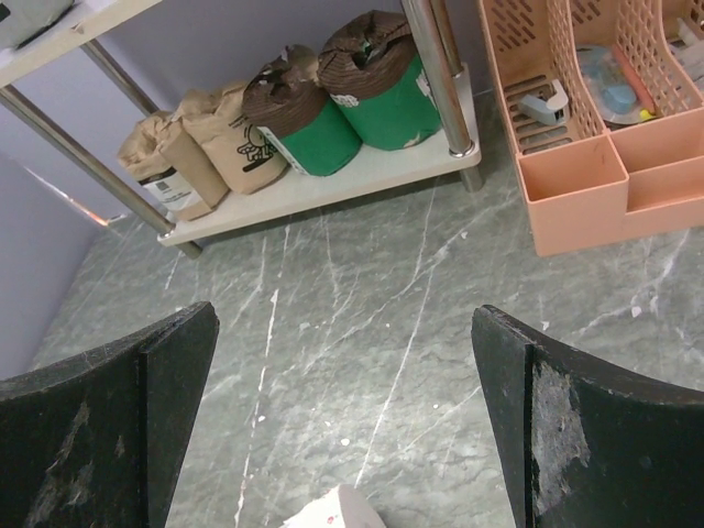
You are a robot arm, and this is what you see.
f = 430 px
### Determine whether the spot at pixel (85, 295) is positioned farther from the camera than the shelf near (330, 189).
Yes

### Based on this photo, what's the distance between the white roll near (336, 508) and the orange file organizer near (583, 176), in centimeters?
38.0 cm

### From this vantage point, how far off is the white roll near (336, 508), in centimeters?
30.7 cm

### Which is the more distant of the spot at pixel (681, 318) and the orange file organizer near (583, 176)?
The orange file organizer near (583, 176)

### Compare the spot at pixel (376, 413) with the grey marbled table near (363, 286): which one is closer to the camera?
The spot at pixel (376, 413)

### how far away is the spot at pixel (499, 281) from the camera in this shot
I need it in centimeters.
46.3 cm

